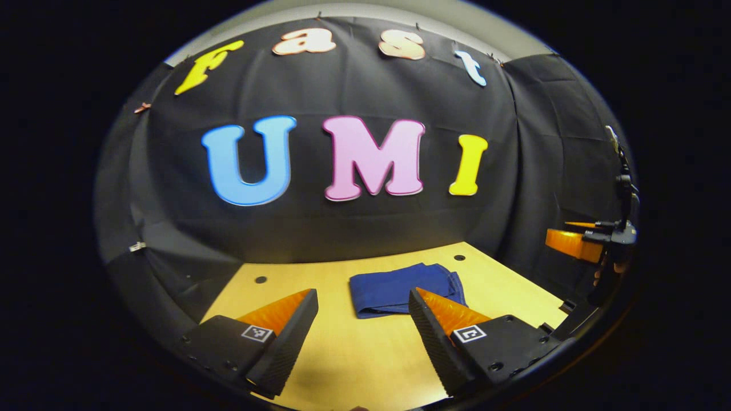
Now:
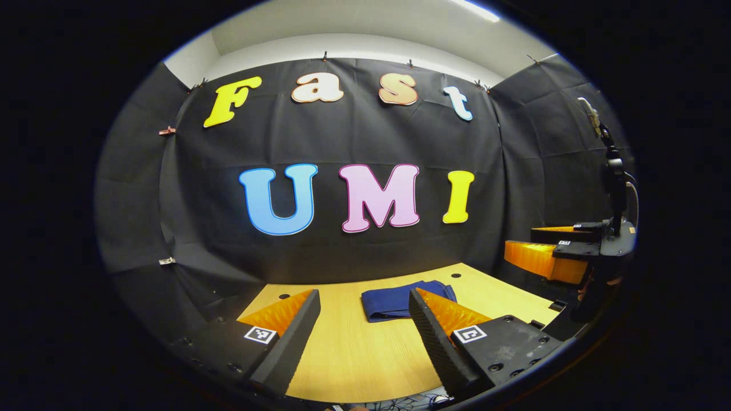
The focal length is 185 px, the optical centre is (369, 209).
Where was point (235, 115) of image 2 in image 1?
[208, 77]
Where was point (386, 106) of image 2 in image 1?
[388, 58]
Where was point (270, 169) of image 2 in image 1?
[237, 126]
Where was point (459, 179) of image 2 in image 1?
[471, 145]
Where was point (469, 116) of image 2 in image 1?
[483, 82]
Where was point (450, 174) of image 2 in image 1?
[461, 138]
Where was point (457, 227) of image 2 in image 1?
[465, 200]
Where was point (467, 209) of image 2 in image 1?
[477, 181]
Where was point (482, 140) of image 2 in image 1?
[497, 107]
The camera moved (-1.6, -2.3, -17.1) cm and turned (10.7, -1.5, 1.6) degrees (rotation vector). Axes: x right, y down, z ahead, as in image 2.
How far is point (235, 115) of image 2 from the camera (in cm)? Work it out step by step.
Same point in image 1: (208, 77)
Lens distortion: too large to triangulate
Estimated depth ~ 61.2 cm
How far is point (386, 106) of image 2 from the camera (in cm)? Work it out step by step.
Same point in image 1: (388, 58)
Lens distortion: too large to triangulate
Estimated depth ~ 78.6 cm
